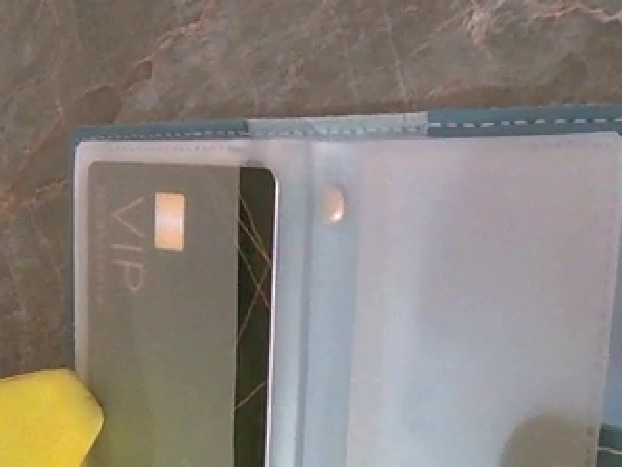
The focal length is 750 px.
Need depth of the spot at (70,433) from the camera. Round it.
Around 0.16 m.
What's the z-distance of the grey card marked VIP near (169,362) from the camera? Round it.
Around 0.15 m.
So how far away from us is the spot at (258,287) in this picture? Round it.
Around 0.14 m.
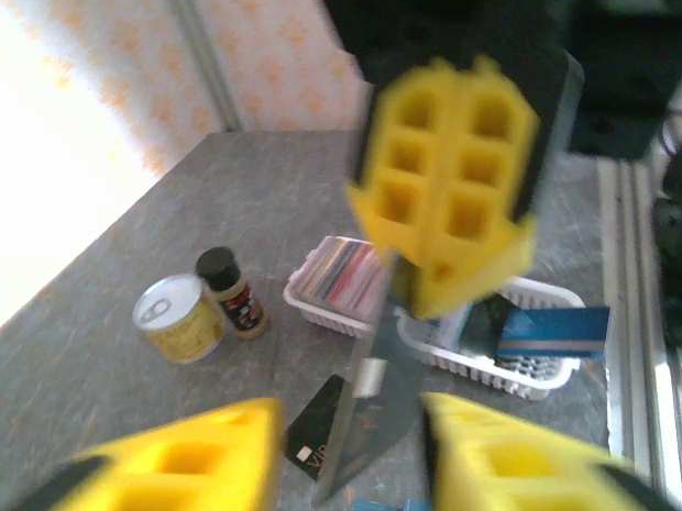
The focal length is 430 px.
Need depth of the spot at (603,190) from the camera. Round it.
Around 0.53 m.
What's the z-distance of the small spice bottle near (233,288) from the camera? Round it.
Around 0.42 m.
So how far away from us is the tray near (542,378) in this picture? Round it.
Around 0.34 m.
